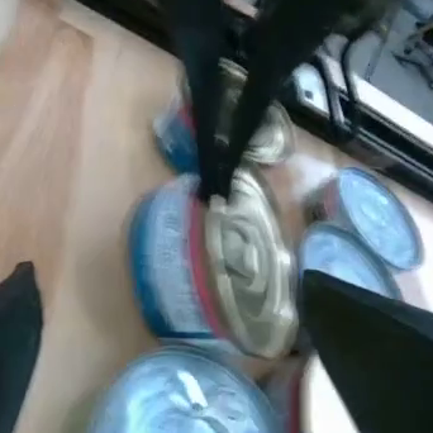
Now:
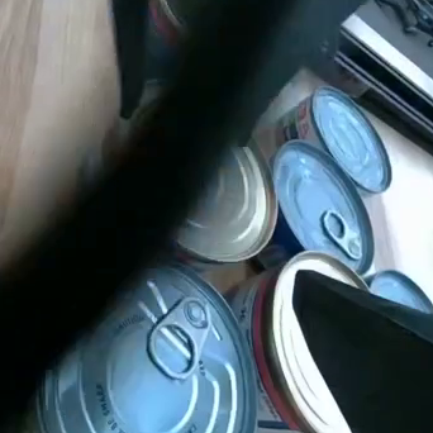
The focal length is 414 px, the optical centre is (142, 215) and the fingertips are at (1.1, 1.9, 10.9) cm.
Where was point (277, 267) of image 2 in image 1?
[303, 359]
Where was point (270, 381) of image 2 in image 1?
out of view
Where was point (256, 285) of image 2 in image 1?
[287, 379]
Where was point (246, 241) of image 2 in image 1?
[275, 335]
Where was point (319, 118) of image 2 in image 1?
[345, 198]
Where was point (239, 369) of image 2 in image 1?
out of view
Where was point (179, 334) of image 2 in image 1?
[218, 429]
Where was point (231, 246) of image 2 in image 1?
[261, 338]
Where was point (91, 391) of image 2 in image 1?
out of view
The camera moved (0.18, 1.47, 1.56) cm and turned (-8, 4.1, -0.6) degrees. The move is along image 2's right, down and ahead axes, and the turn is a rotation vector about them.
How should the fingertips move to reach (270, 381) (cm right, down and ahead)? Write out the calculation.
Same point in image 1: out of view, so can't triangulate
Depth ≈ 16.0 cm
Right of the camera = (x - centre x) × depth / focal length = (270 - 142) × 16.0 / 414 = 4.9 cm
Down from the camera = (y - centre y) × depth / focal length = (381 - 215) × 16.0 / 414 = 6.4 cm
From the fingertips = (right, down, depth) - fingertips = (4.9, 6.4, 16.0) - (1.1, 1.9, 10.9) = (3.8, 4.5, 5.1) cm
Would closing now pinch that exact spot? no
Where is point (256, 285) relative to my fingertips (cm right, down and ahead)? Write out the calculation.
Same point in image 1: (287, 379)
Lens distortion: small, but the point shifts too little to triangulate reliably
Depth ≈ 18.4 cm
Right of the camera = (x - centre x) × depth / focal length = (256 - 142) × 18.4 / 414 = 5.1 cm
Down from the camera = (y - centre y) × depth / focal length = (285 - 215) × 18.4 / 414 = 3.1 cm
From the fingertips = (right, down, depth) - fingertips = (5.1, 3.1, 18.4) - (1.1, 1.9, 10.9) = (4.0, 1.2, 7.5) cm
Would closing now pinch that exact spot? no
